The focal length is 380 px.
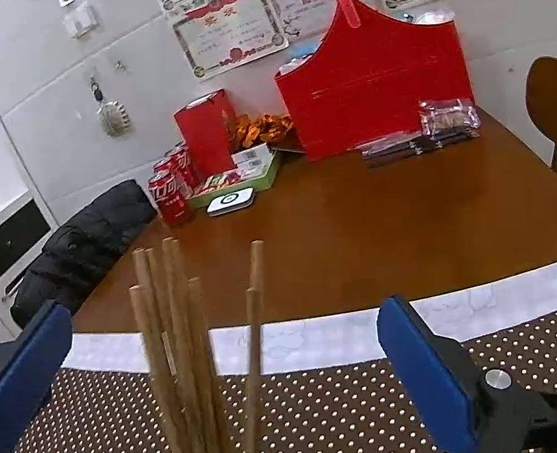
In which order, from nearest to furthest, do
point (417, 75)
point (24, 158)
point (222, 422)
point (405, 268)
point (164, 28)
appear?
1. point (222, 422)
2. point (405, 268)
3. point (417, 75)
4. point (164, 28)
5. point (24, 158)

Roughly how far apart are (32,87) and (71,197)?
1.437 ft

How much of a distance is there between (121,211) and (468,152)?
781 millimetres

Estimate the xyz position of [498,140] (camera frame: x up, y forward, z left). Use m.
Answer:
(0.143, 0.603, -0.403)

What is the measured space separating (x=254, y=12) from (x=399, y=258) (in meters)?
0.732

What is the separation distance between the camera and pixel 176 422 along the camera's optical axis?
0.187m

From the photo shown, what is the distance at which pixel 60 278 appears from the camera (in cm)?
71.5

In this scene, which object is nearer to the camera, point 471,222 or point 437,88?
point 471,222

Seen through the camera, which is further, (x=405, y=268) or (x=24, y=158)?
(x=24, y=158)

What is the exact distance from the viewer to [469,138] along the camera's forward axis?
0.651 meters

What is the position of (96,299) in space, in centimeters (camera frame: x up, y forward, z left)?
(-14.2, 64.7, 33.1)

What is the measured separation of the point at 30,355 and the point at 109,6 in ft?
3.699

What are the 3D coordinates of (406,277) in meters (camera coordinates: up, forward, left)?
(-0.060, 0.429, -0.149)

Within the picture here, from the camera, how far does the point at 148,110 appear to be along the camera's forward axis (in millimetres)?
1057

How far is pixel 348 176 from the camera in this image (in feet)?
2.362

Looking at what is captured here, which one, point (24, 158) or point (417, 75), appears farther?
point (24, 158)

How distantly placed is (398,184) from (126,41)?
0.843m

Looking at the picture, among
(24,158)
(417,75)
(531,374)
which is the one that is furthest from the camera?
(24,158)

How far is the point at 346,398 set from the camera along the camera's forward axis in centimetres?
32.3

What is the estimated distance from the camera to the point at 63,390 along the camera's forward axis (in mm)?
441

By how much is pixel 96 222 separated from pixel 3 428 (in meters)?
0.859

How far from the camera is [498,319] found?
0.320 metres

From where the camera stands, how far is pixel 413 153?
0.691 m
